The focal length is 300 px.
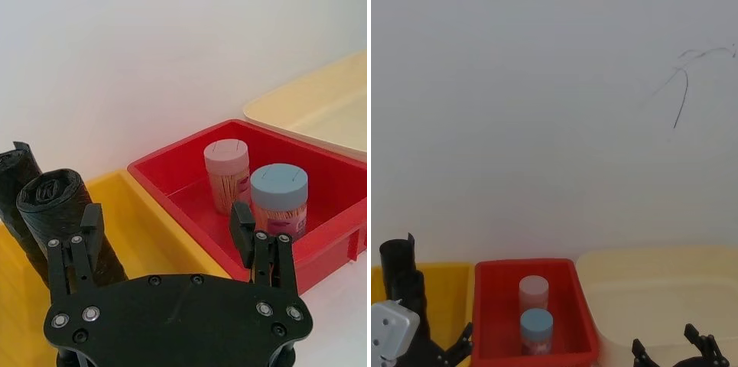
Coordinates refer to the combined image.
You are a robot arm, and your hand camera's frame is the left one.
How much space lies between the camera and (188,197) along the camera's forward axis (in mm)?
410

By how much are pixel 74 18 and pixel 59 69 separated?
6.2 centimetres

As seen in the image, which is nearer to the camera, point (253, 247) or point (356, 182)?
point (253, 247)

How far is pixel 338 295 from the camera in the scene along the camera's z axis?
0.262 metres

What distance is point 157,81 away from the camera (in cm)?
43.7

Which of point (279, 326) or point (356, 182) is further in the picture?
point (356, 182)

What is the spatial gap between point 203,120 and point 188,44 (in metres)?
0.123

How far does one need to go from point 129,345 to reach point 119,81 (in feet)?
1.219

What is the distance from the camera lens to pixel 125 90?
0.416 meters

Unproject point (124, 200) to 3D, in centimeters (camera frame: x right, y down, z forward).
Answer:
(-7.3, 2.0, 36.7)

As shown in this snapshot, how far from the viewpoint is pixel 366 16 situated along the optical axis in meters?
0.621

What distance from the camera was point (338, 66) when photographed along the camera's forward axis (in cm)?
58.5

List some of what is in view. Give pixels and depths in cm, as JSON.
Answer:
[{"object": "garbage bag", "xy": [59, 210], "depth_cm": 18.1}, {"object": "white wall", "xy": [148, 62], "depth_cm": 41.9}, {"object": "red bin", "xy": [336, 242], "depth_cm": 23.2}]

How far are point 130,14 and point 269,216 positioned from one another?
1.007 ft

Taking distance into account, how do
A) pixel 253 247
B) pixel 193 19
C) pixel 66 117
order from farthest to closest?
1. pixel 193 19
2. pixel 66 117
3. pixel 253 247

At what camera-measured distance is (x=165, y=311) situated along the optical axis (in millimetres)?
107

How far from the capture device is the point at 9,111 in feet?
1.126

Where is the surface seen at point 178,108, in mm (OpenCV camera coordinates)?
(-8, -118, 473)
